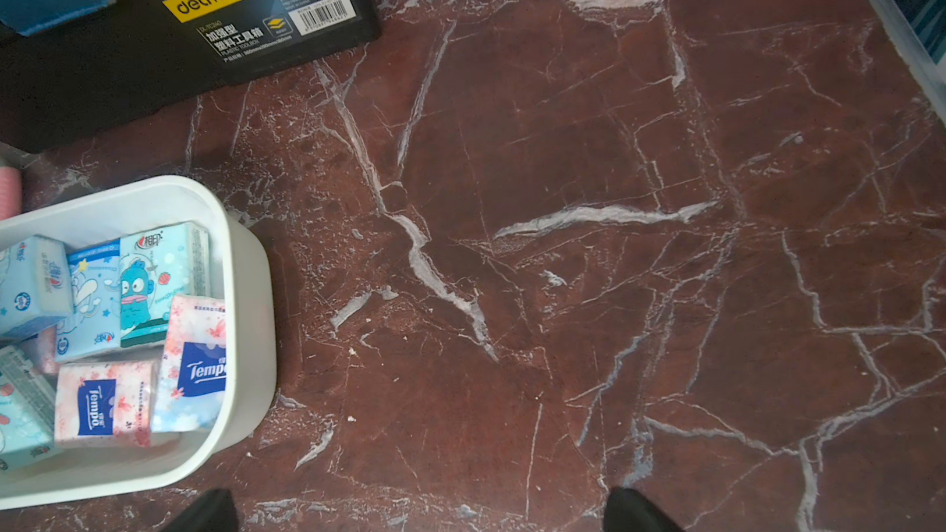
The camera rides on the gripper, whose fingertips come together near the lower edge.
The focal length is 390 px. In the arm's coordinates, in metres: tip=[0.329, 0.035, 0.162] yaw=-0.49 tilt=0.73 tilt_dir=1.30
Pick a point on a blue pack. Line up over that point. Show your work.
Blue pack: at (6, 298)
Going straight down, the gripper lands at: (466, 439)
Gap right in the picture: about -0.288 m
Gap up in the picture: about 0.077 m
Picture right, in the arm's axes = (cos(yaw), sin(yaw)) = (cos(-0.49), sin(-0.49)) = (0.882, -0.471)
Picture up, in the arm's axes = (-sin(yaw), cos(yaw)) = (0.471, 0.882)
Move = gap right * picture right + gap up * picture up = -0.288 * (0.882, -0.471) + 0.077 * (0.471, 0.882) = (-0.218, 0.204) m
New position = tip + move = (0.329, 0.035) + (-0.218, 0.204) = (0.111, 0.239) m
Distance to move = sqrt((-0.218)^2 + 0.204^2) = 0.299 m
Lined up to begin with (within 0.02 m)? 0.299 >= 0.02, so no
